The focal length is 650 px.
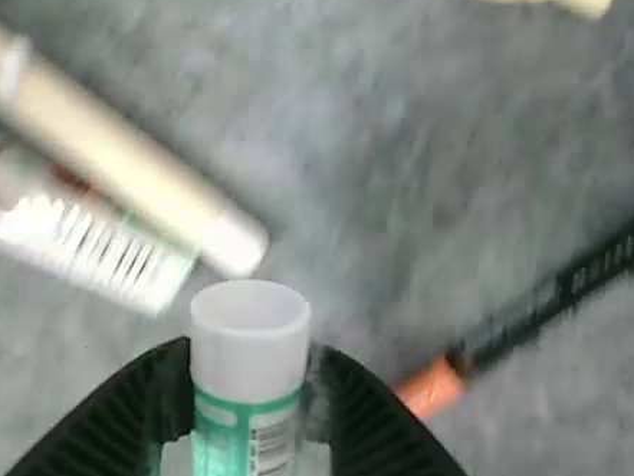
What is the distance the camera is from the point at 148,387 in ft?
0.370

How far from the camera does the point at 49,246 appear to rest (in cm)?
14.8

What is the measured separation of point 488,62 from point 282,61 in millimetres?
44

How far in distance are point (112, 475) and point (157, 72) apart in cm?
8.8

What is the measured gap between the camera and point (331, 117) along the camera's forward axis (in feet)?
0.481

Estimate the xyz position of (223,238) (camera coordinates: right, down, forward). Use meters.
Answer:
(-0.022, 0.000, 0.153)

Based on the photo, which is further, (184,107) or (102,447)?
(184,107)

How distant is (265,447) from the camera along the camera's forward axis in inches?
4.65

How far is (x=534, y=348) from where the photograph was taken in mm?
173

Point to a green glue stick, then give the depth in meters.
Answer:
(247, 406), 0.115 meters

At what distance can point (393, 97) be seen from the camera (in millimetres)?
144

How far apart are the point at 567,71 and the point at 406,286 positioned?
6.1cm

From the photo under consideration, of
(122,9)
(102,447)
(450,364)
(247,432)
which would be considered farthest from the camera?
(450,364)

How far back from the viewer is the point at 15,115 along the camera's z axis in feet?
0.454

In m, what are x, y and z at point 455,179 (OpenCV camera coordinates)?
(0.032, -0.014, 0.153)

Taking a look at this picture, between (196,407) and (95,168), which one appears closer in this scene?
(196,407)

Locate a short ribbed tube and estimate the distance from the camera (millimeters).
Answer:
(48, 216), 147 millimeters

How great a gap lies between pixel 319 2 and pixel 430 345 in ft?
0.299

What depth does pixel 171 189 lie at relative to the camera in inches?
5.86
